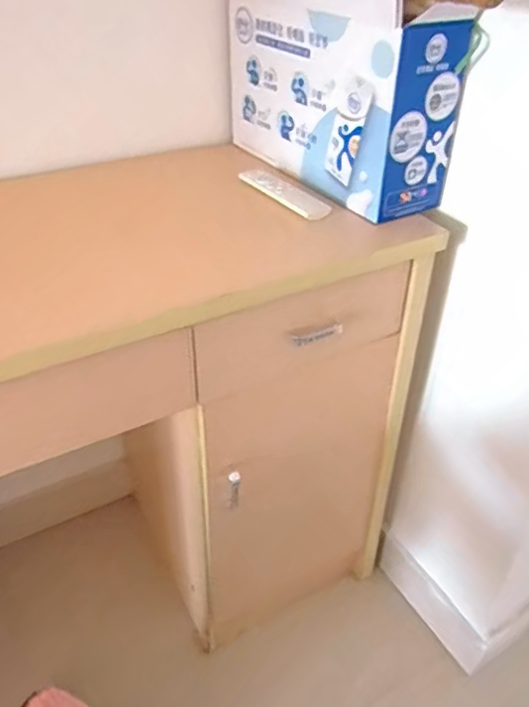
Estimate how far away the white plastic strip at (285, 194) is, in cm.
75.3
